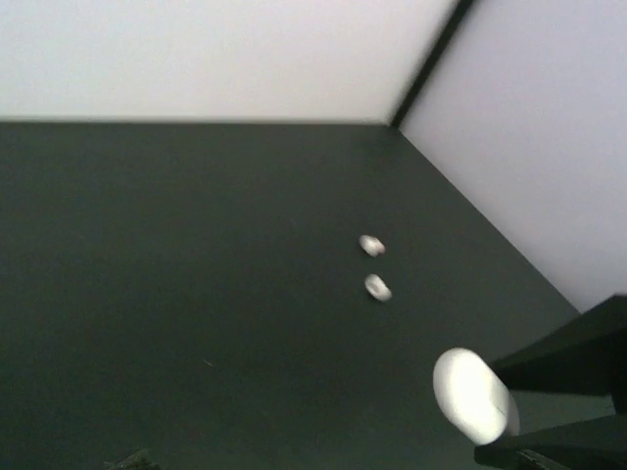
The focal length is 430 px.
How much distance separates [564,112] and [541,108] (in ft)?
0.133

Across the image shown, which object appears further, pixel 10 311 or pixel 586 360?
pixel 10 311

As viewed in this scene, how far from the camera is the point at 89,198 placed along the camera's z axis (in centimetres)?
46.3

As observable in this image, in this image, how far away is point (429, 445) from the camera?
1.330 feet

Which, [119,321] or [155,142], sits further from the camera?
[155,142]

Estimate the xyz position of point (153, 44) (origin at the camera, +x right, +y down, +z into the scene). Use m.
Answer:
(-0.202, -0.241, 0.547)

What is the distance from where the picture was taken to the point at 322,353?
1.424 ft

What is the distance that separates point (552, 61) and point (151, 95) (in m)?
0.637

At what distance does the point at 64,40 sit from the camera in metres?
0.491

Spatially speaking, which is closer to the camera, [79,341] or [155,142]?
[79,341]

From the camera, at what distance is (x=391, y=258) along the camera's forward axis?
1.915ft

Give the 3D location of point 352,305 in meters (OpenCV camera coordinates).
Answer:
(0.045, 0.083, 0.495)

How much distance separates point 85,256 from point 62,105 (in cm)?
24.5

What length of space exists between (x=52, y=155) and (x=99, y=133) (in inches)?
2.76

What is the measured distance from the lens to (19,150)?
47.5cm

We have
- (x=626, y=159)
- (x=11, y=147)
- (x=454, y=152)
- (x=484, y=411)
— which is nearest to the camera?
(x=484, y=411)

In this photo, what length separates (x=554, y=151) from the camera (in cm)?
71.1

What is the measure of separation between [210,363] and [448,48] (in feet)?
2.479

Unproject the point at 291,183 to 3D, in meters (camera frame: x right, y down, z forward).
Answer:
(-0.031, -0.074, 0.619)

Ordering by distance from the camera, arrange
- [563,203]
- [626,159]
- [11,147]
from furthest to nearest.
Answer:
[563,203] > [626,159] > [11,147]

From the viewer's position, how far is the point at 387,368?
45.0cm

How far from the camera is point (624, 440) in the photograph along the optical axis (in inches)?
6.23

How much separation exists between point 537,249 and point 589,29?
366 millimetres
